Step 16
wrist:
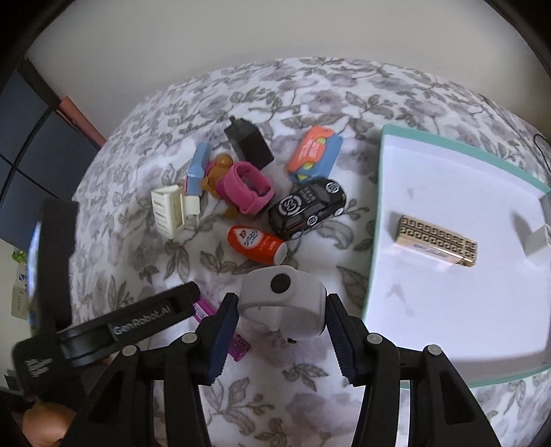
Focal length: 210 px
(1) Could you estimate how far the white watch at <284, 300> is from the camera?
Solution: approx. 9.3 cm
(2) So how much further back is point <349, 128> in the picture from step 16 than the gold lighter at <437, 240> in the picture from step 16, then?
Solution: approx. 7.5 cm
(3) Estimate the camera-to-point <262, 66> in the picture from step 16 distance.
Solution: approx. 34.6 cm
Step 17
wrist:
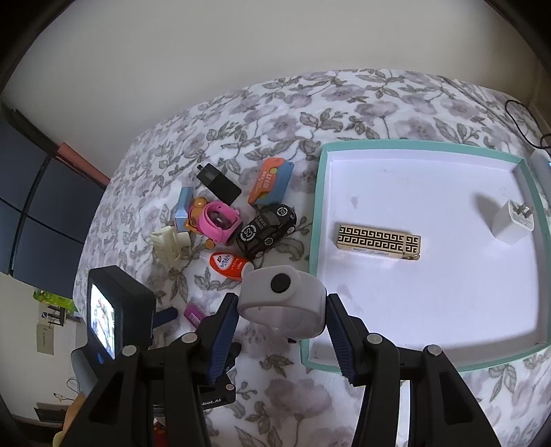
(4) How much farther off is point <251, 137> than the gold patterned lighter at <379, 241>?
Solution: approx. 14.5 cm
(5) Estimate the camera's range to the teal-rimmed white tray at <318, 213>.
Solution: approx. 19.9 cm
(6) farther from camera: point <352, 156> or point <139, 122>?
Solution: point <139, 122>
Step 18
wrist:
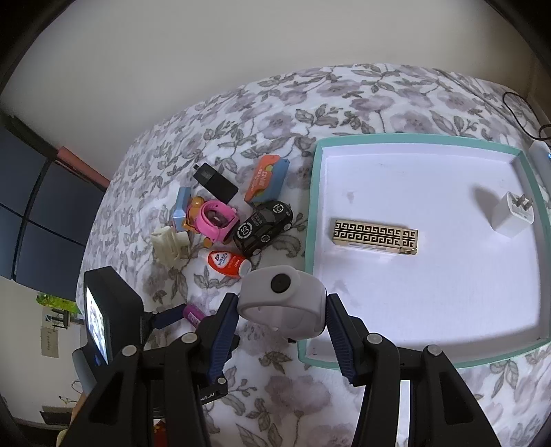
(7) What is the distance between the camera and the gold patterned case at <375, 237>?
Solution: approx. 17.5 cm
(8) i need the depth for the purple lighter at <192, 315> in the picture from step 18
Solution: approx. 22.7 cm
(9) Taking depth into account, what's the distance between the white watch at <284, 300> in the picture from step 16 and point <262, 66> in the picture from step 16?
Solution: approx. 48.7 cm
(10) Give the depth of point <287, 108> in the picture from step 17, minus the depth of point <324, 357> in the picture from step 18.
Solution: 14.8 cm
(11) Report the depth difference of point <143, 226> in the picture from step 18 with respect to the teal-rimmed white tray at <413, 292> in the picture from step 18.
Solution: approx. 20.2 cm
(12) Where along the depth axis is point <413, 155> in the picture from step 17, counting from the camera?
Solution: approx. 19.6 cm
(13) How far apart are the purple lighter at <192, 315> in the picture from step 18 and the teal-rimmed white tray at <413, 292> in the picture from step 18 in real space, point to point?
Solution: approx. 23.7 cm
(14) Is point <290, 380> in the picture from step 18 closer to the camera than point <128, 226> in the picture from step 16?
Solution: yes
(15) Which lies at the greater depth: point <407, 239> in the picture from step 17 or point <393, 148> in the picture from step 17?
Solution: point <393, 148> in the picture from step 17
